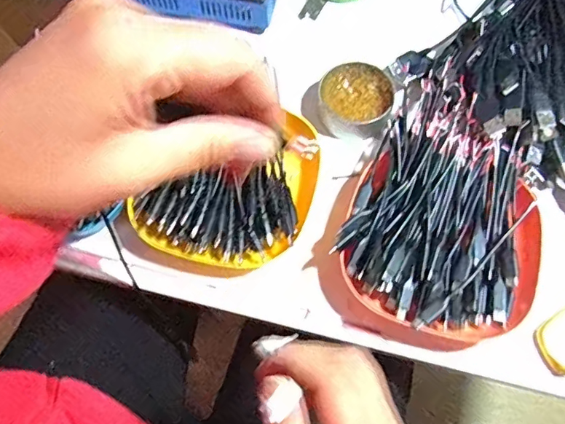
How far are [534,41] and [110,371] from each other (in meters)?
0.489

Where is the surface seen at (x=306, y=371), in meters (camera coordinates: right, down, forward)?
(0.011, 0.076, 0.233)

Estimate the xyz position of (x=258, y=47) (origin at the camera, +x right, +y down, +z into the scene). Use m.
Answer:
(-0.023, -0.158, 0.469)

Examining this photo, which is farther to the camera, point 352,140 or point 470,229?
point 352,140

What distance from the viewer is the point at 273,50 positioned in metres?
0.460

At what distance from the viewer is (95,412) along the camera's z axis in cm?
38.3

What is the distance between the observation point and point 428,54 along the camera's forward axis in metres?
0.440

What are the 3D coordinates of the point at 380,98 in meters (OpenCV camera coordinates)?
(0.084, -0.098, 0.421)

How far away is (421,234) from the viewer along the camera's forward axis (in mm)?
349

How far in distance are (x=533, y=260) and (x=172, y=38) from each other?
0.301 m

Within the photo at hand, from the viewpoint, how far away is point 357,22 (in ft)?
1.551

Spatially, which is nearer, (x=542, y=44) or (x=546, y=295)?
(x=546, y=295)

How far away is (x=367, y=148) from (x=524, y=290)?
16.4 cm

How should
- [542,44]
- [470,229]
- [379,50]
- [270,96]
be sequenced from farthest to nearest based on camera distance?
[379,50]
[542,44]
[470,229]
[270,96]

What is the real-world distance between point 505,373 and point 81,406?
1.055 ft

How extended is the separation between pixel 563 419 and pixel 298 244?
708 mm

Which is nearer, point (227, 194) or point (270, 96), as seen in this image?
point (270, 96)

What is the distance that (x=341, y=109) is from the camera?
42.1 cm

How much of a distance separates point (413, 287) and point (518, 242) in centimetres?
8.4

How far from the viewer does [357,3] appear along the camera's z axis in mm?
483

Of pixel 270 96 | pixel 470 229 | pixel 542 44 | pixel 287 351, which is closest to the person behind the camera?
pixel 270 96

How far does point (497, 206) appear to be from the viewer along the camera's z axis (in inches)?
14.09

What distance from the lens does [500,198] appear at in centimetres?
36.0
